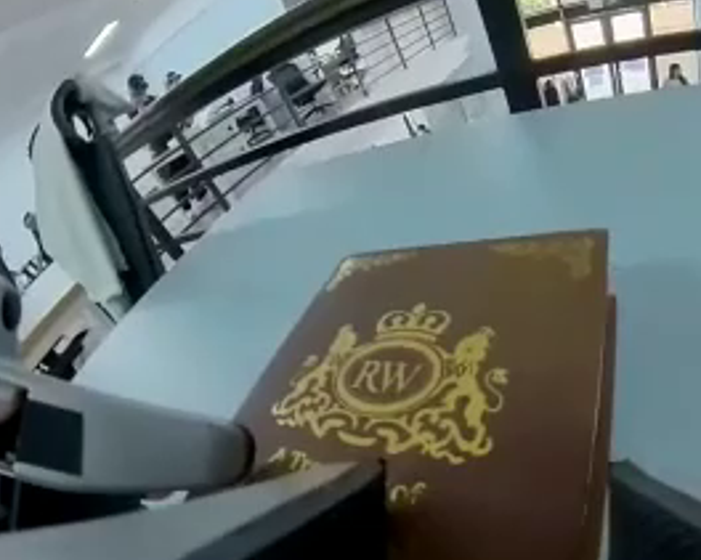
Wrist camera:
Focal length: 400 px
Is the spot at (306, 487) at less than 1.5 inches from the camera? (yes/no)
No
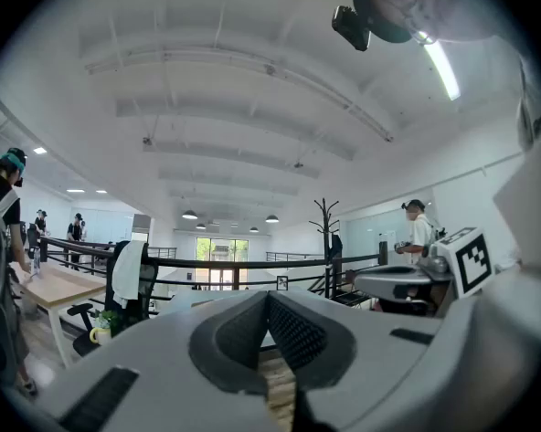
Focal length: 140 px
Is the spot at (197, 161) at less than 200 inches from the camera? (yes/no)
Yes
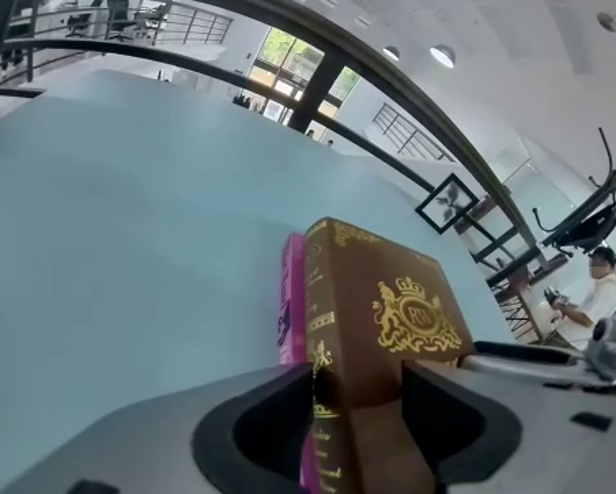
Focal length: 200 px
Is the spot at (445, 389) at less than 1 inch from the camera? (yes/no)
No
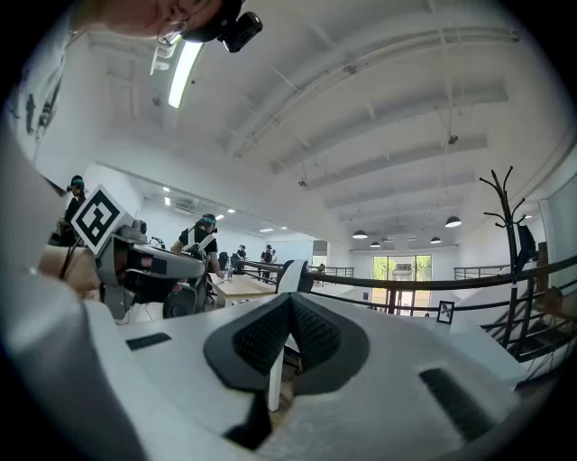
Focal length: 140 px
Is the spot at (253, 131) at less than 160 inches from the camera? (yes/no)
Yes
